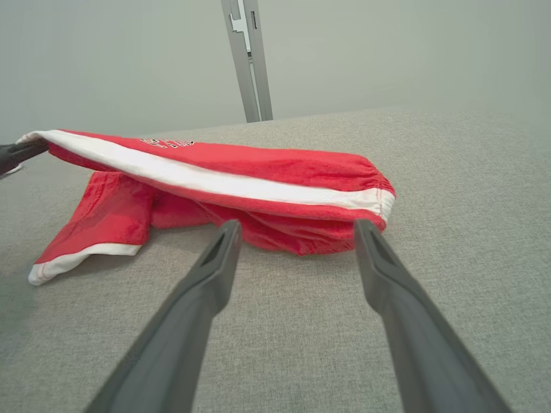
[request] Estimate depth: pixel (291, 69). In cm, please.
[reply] Approx. 70.2 cm.
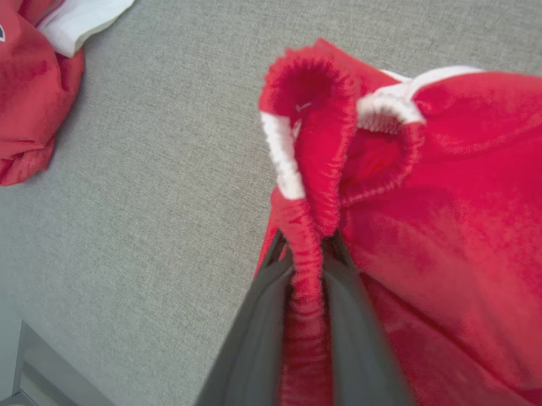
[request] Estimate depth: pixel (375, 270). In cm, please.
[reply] Approx. 14.0 cm.
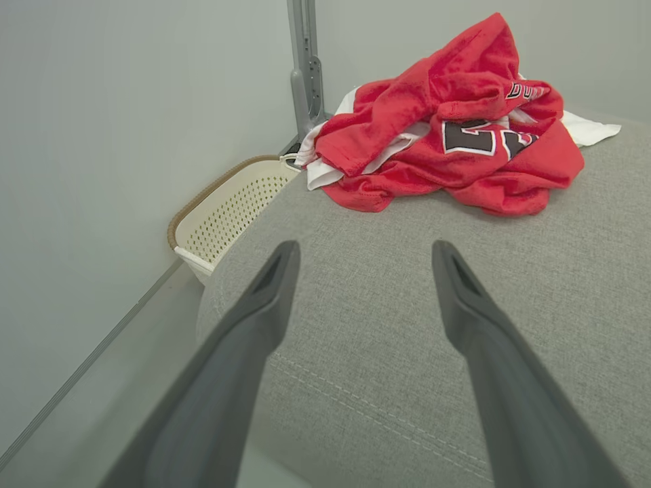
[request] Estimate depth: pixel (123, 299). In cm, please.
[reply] Approx. 54.5 cm.
